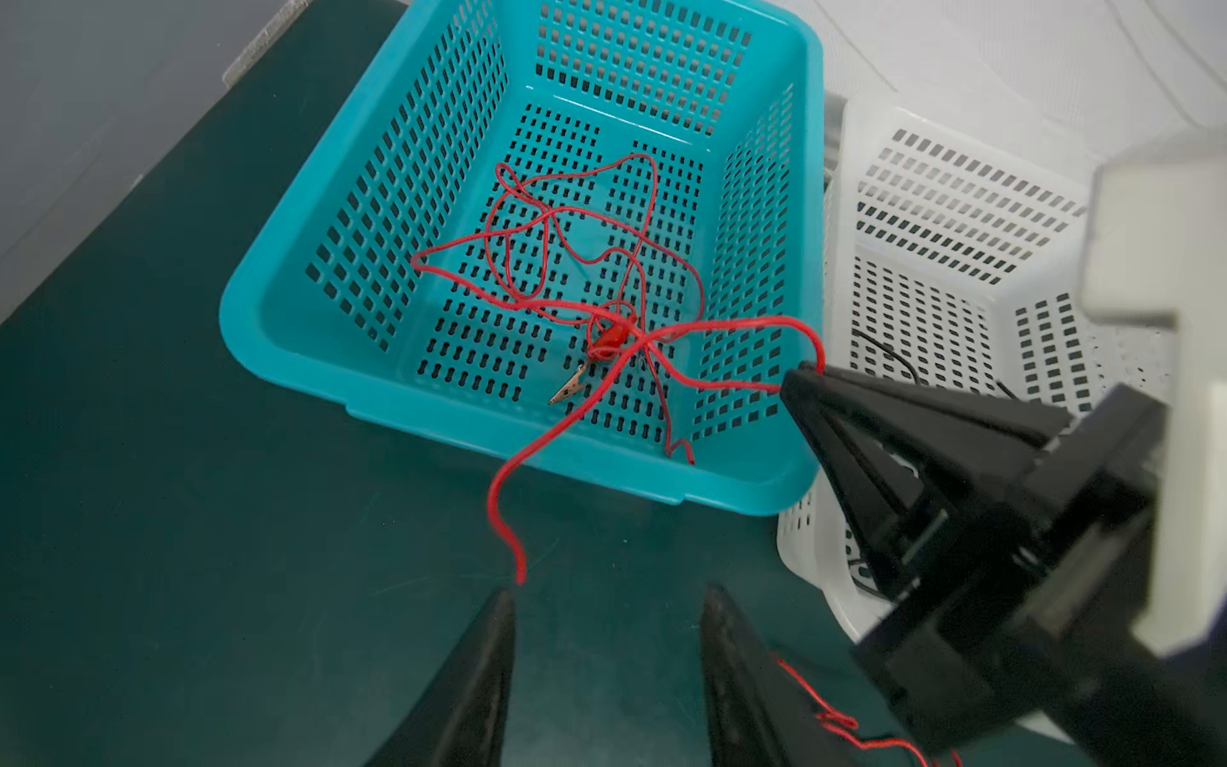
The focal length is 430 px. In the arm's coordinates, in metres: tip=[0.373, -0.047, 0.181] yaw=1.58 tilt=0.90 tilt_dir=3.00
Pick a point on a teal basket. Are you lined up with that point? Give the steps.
Teal basket: at (551, 86)
Spot straight below the gripper: (544, 592)
Offset right in the picture ≈ -0.016 m
Offset up in the picture ≈ 0.378 m
Picture right, in the arm's axes = (cos(yaw), sin(yaw)) = (cos(1.58), sin(1.58)) = (-0.009, 1.000)
Picture up, in the arm's axes = (-sin(yaw), cos(yaw)) = (-1.000, -0.009)
Move = offset right × picture right + offset up × picture up = -0.016 × (-0.009, 1.000) + 0.378 × (-1.000, -0.009) = (-0.378, -0.019) m
Target = tip + move = (0.373, -0.047) + (-0.378, -0.019) = (-0.005, -0.066) m
Distance to move = √((-0.378)² + (-0.019)²) = 0.378 m
Lined up (within 0.02 m)? 0.378 ≥ 0.02, so no
